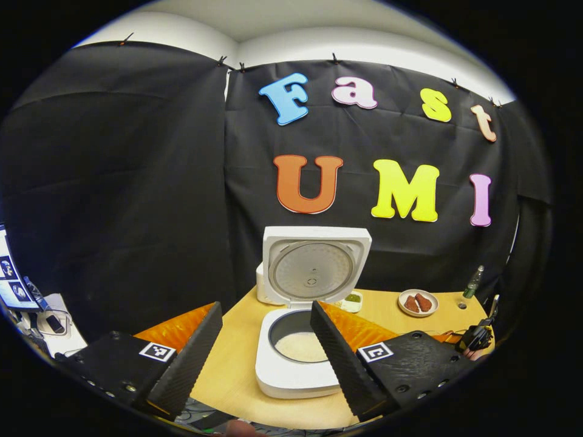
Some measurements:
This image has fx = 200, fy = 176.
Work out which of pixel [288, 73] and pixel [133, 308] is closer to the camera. pixel [133, 308]
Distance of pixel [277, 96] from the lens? 79.8 centimeters
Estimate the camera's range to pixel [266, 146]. 86.9 centimeters
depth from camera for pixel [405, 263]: 79.6 centimeters
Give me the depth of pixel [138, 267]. 56.5 centimeters
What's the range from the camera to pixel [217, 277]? 90.5 centimeters
